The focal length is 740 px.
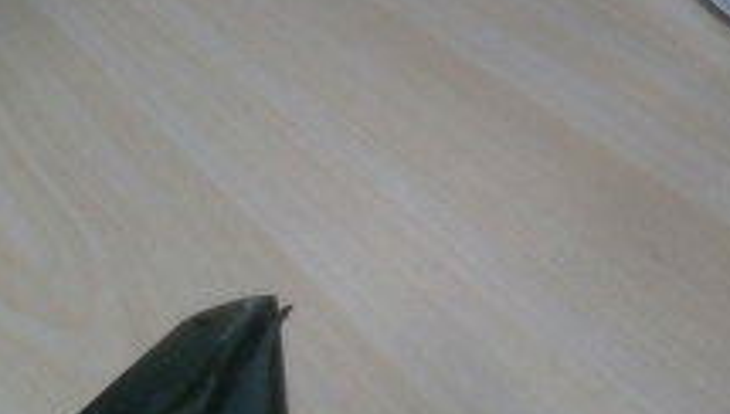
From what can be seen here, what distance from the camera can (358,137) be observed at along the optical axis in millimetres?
210

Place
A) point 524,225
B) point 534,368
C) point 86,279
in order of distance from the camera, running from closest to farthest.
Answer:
1. point 534,368
2. point 524,225
3. point 86,279

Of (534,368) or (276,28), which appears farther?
(276,28)

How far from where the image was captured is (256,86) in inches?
9.23

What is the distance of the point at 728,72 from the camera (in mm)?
196

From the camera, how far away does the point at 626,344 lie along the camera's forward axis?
150mm

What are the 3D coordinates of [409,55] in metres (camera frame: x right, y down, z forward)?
(0.014, -0.045, 0.229)

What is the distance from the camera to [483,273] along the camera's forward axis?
171 millimetres

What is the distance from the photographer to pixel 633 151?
0.608 feet

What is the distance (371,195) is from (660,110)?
81mm

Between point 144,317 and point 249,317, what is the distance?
0.103m

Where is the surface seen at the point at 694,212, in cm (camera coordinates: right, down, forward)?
(7.9, 0.1, 16.8)

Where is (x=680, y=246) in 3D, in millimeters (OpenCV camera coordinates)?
(73, 9, 163)

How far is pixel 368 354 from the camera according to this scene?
16.4cm

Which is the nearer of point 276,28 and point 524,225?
point 524,225

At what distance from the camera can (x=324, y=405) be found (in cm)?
15.9

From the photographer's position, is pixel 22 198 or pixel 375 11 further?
pixel 375 11

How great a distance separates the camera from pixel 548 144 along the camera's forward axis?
193 mm

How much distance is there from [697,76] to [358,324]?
4.58 inches

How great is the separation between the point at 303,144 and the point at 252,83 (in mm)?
34

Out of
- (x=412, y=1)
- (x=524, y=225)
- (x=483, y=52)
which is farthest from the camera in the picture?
(x=412, y=1)

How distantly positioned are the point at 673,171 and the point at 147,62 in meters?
0.167

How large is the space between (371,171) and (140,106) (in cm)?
8.1
